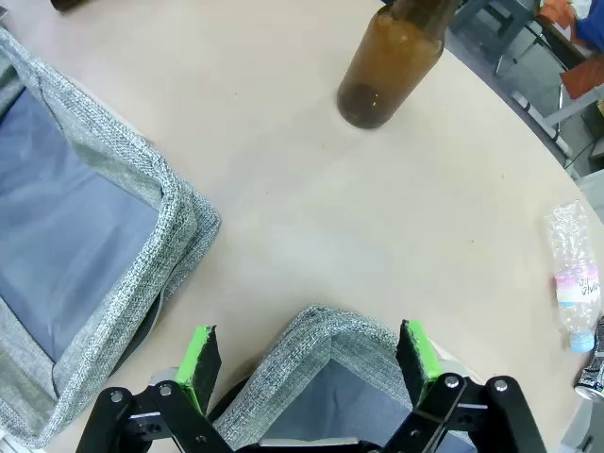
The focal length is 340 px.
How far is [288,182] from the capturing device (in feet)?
0.92

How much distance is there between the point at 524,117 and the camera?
4.753 ft

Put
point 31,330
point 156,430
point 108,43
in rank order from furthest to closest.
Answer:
1. point 108,43
2. point 31,330
3. point 156,430

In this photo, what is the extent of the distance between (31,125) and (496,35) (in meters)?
2.11

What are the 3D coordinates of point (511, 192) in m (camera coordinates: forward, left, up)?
(0.318, -0.226, 0.044)

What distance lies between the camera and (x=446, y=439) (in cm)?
26.0

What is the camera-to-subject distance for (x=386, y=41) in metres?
0.19

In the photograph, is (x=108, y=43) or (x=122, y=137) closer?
(x=122, y=137)

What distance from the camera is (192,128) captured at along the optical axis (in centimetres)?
27.4

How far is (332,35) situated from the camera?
0.31 meters

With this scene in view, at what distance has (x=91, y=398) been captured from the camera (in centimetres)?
17.9

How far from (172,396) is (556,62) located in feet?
8.24

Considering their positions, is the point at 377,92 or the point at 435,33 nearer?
the point at 435,33

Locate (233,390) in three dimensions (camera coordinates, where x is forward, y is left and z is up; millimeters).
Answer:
(245, 54, -123)

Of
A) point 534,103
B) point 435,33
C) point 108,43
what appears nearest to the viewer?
point 435,33

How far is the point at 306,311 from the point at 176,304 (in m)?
0.10

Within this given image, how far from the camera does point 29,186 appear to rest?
237 millimetres

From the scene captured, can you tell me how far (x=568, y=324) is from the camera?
0.30m

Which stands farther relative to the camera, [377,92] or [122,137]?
[377,92]

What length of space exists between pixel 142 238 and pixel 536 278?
0.39 meters

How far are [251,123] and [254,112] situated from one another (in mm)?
11

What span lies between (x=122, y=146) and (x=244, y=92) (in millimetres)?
160

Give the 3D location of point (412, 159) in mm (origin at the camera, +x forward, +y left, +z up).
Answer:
(302, -103, 69)
